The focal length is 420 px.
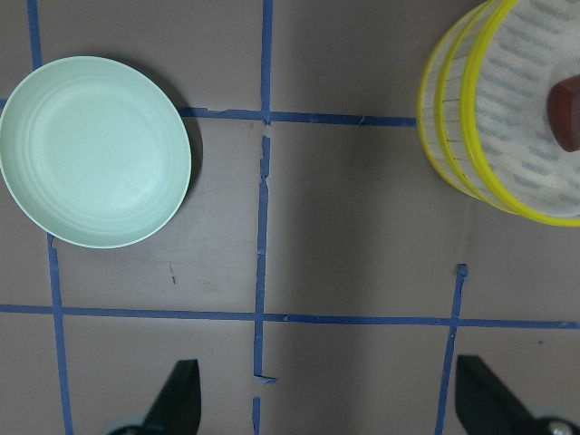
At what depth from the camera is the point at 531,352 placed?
537 millimetres

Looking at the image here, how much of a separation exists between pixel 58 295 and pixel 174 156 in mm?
227

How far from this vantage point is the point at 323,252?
0.499m

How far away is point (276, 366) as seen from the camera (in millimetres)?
533

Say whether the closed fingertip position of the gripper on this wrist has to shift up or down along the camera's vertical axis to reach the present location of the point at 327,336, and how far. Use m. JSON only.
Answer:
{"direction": "down", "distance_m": 0.089}

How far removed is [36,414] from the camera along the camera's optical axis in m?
0.541

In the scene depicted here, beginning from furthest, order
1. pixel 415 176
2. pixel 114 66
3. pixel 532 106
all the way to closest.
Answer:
pixel 415 176
pixel 114 66
pixel 532 106

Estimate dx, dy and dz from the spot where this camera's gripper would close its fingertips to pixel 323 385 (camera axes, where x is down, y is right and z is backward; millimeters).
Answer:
(157, 28, -381)

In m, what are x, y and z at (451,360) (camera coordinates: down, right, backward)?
(0.180, 0.203, -0.536)

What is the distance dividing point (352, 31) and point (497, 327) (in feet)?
1.298

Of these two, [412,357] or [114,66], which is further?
[412,357]

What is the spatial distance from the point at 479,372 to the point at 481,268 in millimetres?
413

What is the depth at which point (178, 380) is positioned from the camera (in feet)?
0.428

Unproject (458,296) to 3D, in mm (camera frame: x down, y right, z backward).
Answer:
(95, 203, -516)

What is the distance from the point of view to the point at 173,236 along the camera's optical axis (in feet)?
1.609

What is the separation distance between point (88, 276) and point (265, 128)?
10.81 inches

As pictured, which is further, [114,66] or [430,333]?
[430,333]

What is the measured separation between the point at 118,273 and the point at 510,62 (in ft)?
1.528

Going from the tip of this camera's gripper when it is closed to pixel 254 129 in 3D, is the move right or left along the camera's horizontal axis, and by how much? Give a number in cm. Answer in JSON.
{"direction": "left", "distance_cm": 5.5}

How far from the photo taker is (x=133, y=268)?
498 mm

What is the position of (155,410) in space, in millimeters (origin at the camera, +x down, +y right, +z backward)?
(52, -37, -115)

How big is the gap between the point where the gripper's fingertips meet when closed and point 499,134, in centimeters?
31.7

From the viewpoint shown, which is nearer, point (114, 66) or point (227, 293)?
point (114, 66)

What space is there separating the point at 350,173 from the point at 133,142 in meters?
0.241

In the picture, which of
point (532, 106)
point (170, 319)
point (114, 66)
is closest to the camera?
point (532, 106)

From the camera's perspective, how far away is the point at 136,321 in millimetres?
514

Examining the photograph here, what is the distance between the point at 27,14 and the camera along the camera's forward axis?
0.432m
